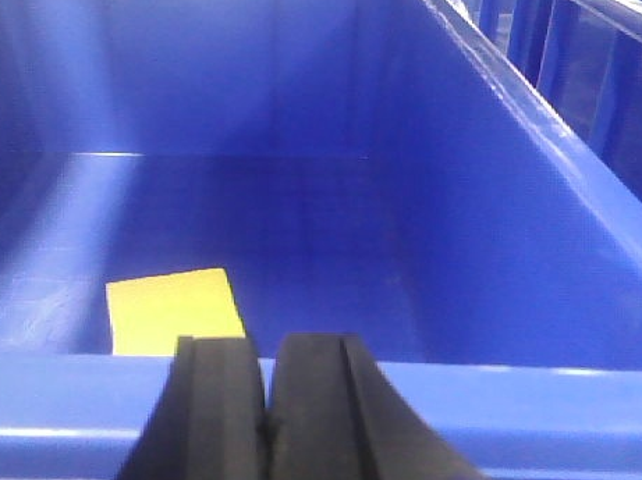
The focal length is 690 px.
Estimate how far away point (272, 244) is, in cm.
48.5
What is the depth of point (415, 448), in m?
0.082
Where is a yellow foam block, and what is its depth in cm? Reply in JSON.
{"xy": [155, 309], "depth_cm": 32.4}
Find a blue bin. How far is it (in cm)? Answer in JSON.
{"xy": [78, 124], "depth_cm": 58.9}
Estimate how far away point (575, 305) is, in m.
0.230
